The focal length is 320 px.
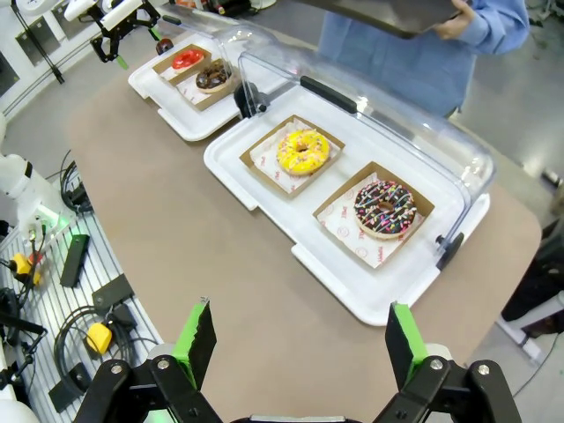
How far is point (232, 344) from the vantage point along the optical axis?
1.434 feet

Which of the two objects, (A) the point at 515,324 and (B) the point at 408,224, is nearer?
(B) the point at 408,224

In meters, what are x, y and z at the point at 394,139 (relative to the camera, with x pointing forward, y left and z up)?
(0.342, -0.127, 0.091)

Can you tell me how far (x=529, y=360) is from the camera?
3.346ft

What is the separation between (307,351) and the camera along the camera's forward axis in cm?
41.6

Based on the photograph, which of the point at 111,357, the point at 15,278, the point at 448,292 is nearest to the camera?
the point at 448,292

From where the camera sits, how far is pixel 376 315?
39.8cm

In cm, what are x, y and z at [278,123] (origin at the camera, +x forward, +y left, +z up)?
(61.5, 0.8, 19.0)

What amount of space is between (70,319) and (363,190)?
2.343 ft

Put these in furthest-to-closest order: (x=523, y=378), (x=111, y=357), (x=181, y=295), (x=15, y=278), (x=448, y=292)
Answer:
(x=523, y=378) → (x=15, y=278) → (x=111, y=357) → (x=181, y=295) → (x=448, y=292)

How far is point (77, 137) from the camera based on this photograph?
2.527 feet

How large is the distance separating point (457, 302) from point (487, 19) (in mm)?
473

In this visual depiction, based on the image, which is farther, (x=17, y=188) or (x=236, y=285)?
(x=17, y=188)

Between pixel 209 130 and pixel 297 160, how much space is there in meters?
0.212

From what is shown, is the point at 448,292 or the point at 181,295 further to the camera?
the point at 181,295

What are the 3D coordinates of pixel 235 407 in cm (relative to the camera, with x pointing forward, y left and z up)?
(39.1, 6.6, -26.4)

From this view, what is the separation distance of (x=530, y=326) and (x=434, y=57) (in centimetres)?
123.3

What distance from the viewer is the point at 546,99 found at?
1712mm

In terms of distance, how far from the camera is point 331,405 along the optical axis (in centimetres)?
37.3

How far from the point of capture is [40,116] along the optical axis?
2.645 m

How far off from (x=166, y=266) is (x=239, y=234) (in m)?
0.138

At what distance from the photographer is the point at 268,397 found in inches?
15.40

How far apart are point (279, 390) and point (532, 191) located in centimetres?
181.3
